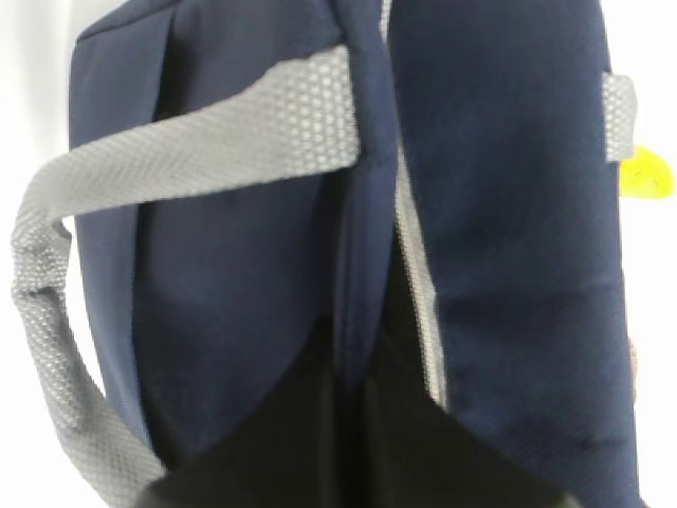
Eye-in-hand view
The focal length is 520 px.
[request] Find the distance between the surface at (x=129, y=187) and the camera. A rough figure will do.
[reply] 10 cm.
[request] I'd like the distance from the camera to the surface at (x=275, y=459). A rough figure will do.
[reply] 6 cm.
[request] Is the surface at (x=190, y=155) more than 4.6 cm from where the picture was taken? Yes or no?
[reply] Yes.
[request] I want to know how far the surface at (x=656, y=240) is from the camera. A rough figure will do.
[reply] 38 cm.
